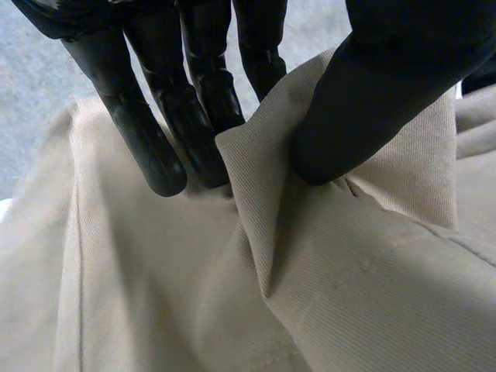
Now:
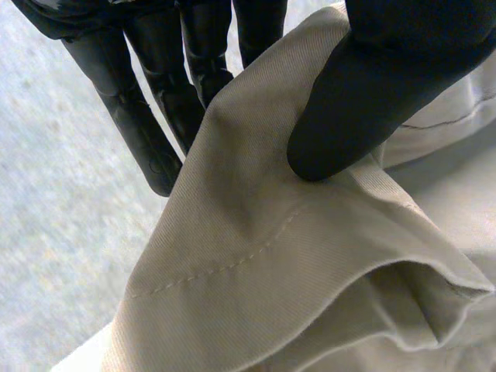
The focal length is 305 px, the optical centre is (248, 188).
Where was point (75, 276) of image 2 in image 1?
[32, 117]
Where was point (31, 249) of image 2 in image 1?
out of view
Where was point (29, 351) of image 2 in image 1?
out of view
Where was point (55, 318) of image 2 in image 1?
[3, 154]
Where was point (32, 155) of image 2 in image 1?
out of view
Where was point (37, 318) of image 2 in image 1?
out of view
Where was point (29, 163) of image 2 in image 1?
out of view
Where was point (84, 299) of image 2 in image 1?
[38, 146]
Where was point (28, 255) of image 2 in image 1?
out of view
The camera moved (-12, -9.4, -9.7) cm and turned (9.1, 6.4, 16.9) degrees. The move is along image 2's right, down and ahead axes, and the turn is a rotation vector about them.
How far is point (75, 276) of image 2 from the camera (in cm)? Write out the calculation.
Match in image 1: (32, 117)
Lens distortion: small
With the camera's turn undone = (32, 117) rotated by (-9.1, -6.4, -16.9) degrees = (-27, 238)
Shift in x = -27 - 75 = -102 px
Pixels from centre = -27 - 248 = -275 px
Depth = (focal length * move right - pixels from centre * move ahead) / shift = (305 * (-12) - (-275) * (-9.7)) / (-102) = (-3660 - 2667.5) / (-102) = -6327.5 / (-102) = 62.0 cm
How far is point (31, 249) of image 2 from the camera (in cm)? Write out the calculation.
Match in image 1: out of view, so can't triangulate
Estimated depth ≈ 57.7 cm
